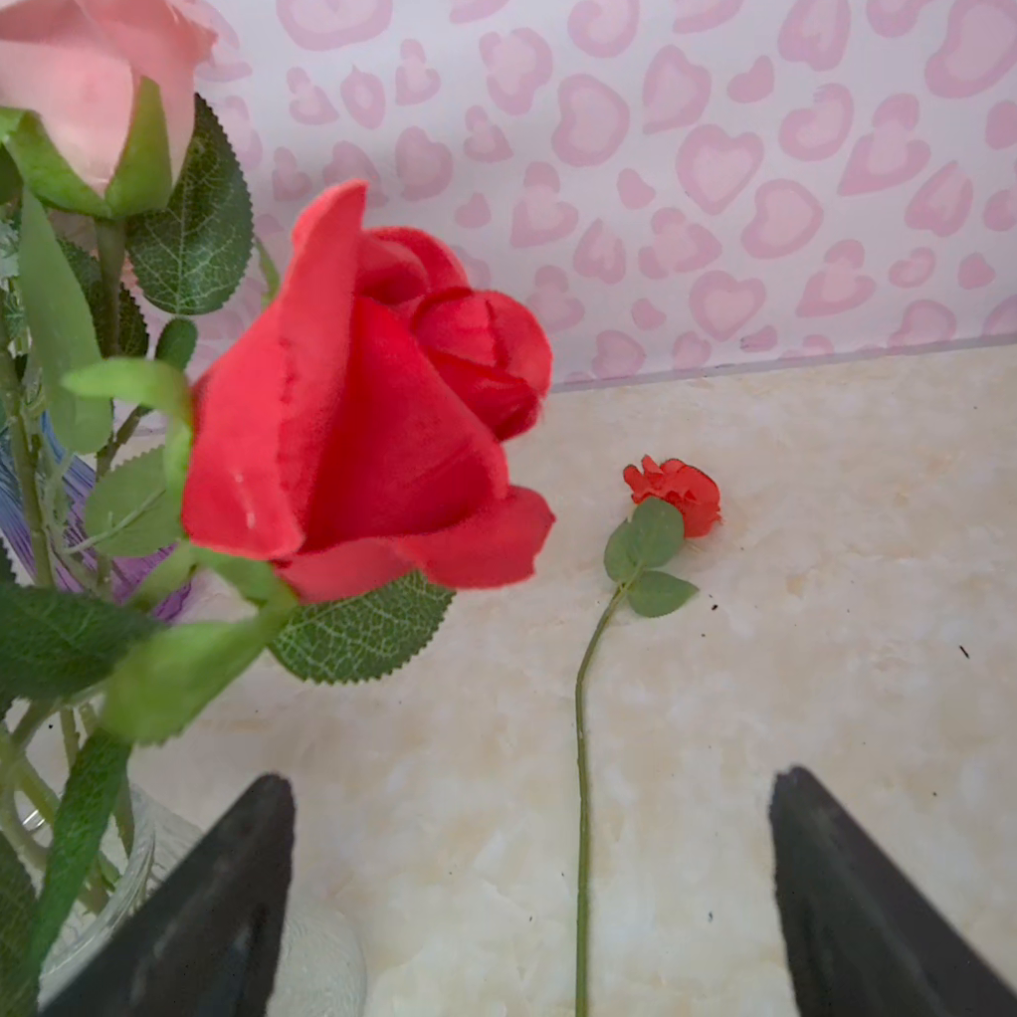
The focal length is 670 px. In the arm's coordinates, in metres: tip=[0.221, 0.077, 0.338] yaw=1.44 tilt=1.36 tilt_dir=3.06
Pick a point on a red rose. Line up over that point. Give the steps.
Red rose: pixel (672, 495)
Spot straight below the gripper: below the picture
Gap right in the picture ≈ 0.054 m
Gap up in the picture ≈ 0.319 m
Picture right, in the arm's axes = (cos(yaw), sin(yaw)) = (cos(1.44), sin(1.44)) = (0.130, 0.991)
Picture up, in the arm's axes = (-sin(yaw), cos(yaw)) = (-0.991, 0.130)
Move = gap right × picture right + gap up × picture up = 0.054 × (0.130, 0.991) + 0.319 × (-0.991, 0.130) = (-0.309, 0.095) m
Target = tip + move = (0.221, 0.077) + (-0.309, 0.095) = (-0.088, 0.172) m
Distance to move = √((-0.309)² + 0.095²) = 0.323 m
Already lined up (within 0.02 m)? 0.323 ≥ 0.02, so no
